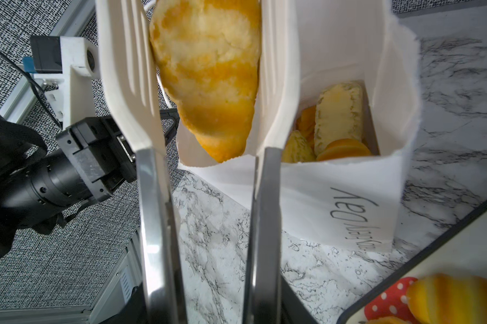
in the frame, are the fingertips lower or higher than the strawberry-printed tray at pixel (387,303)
higher

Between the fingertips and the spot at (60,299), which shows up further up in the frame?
the fingertips

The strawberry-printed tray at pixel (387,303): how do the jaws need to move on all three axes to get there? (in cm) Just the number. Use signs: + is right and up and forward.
+19.9, -14.9, +5.5

